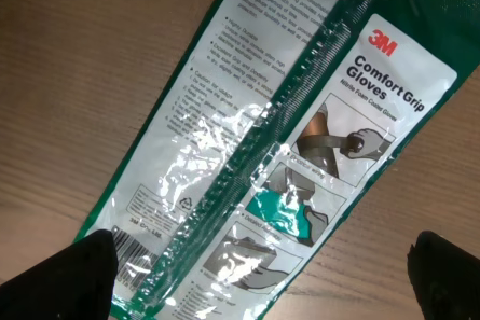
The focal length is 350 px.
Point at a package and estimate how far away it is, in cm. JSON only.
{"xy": [357, 19], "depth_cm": 19.0}
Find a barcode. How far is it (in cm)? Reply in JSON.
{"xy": [136, 259], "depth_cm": 24.1}
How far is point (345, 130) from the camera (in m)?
0.206
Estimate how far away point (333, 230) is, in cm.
22.8
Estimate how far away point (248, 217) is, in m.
0.221
